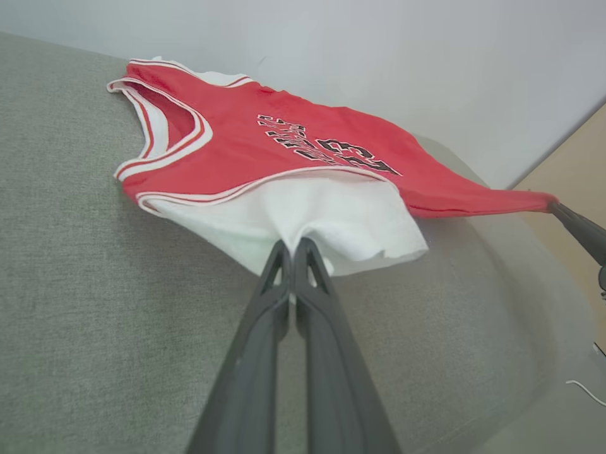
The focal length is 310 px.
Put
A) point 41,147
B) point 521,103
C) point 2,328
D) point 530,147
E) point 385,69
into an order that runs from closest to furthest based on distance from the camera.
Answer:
1. point 2,328
2. point 41,147
3. point 385,69
4. point 521,103
5. point 530,147

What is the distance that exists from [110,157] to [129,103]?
0.303ft

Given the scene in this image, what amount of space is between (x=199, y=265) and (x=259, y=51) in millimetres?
520

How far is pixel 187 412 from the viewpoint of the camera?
0.511 ft

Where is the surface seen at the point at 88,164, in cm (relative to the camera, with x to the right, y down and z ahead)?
(-15.9, -4.6, 21.9)

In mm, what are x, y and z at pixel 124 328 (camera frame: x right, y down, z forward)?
(-100, 57, 164)

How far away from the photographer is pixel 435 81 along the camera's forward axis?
2.626 ft

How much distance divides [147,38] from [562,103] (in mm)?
1295

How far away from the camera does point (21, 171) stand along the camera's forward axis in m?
0.192

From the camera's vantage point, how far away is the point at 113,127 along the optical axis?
0.257 metres

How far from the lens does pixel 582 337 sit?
420 mm

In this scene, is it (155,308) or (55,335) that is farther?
(155,308)

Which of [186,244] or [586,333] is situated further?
[586,333]

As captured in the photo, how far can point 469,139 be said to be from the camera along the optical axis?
1.024 metres

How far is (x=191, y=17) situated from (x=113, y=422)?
58.0cm

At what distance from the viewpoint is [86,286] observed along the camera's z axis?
0.167 m

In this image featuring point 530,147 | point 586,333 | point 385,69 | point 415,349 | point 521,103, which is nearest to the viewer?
point 415,349

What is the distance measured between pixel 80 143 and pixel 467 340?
38.2 cm

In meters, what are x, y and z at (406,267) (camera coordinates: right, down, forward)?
(0.104, 0.040, 0.310)

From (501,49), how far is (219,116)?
836 millimetres

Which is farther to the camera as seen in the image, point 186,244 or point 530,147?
point 530,147

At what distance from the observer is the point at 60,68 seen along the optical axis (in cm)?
29.1

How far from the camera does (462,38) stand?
741 mm
